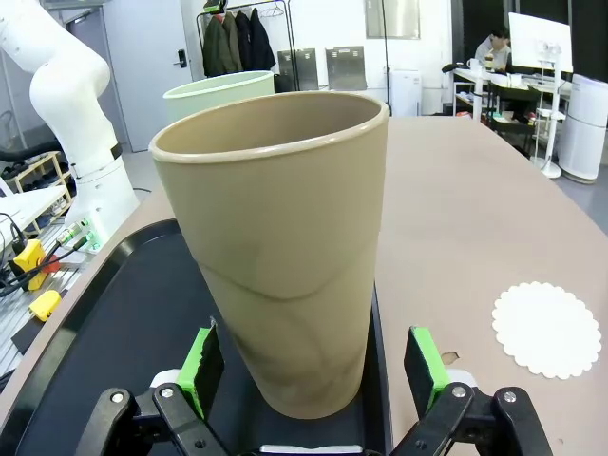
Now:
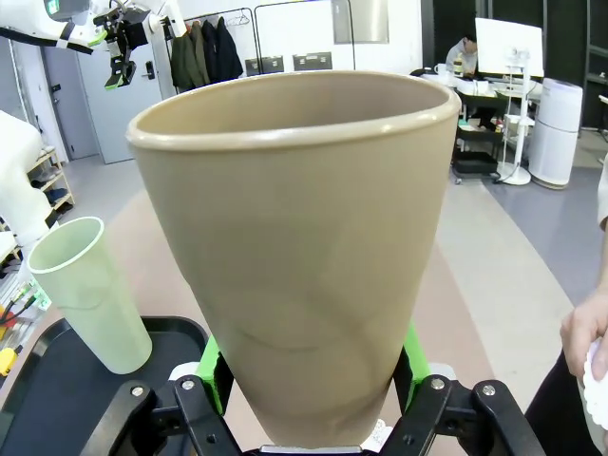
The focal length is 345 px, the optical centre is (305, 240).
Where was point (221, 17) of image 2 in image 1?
[255, 8]
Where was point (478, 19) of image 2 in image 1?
[511, 15]
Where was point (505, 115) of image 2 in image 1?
[537, 109]
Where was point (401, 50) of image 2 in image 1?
[432, 46]
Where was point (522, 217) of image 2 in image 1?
hidden
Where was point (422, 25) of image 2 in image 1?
[452, 22]
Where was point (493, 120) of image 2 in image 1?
[526, 113]
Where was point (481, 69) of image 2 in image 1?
[515, 63]
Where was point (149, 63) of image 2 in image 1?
[181, 51]
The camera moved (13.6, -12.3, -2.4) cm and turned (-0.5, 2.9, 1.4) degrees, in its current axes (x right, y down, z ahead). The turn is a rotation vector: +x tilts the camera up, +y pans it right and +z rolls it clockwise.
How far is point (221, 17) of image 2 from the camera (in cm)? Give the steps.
Same point in image 1: (255, 8)
Lens distortion: too large to triangulate
Depth ≈ 296.5 cm
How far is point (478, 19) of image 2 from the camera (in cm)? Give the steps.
Same point in image 1: (511, 15)
Lens distortion: too large to triangulate
Depth ≈ 182.3 cm
